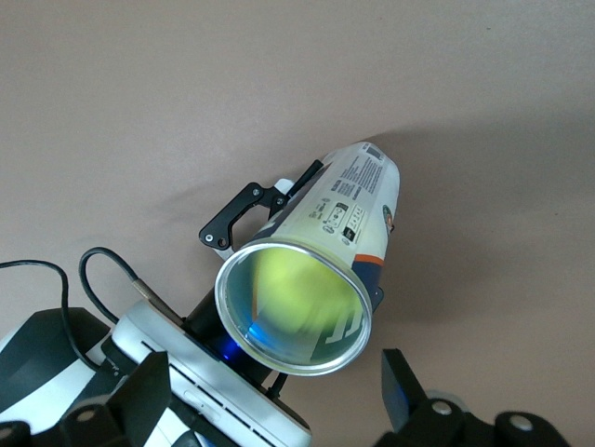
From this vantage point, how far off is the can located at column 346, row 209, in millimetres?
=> about 195 millimetres
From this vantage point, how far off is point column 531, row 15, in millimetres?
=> about 265 millimetres
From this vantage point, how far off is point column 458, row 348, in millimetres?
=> about 389 millimetres
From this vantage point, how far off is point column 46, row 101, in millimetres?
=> about 446 millimetres
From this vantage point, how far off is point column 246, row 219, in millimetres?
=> about 409 millimetres
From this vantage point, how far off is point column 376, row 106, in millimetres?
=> about 324 millimetres
